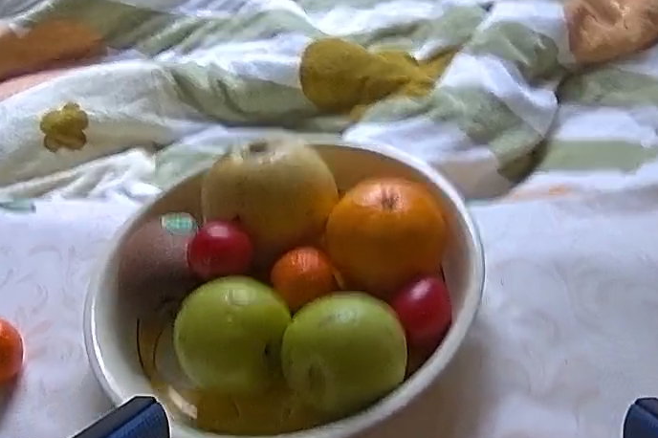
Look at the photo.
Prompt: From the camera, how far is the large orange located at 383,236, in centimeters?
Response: Approximately 33.1 cm.

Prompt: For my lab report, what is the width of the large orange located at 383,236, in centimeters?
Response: Approximately 5.7 cm.

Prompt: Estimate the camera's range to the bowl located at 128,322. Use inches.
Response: Approximately 13.8 in.

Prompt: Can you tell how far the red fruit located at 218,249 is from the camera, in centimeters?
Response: Approximately 32.4 cm.

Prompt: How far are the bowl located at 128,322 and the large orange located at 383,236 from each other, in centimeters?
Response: Approximately 14.1 cm.

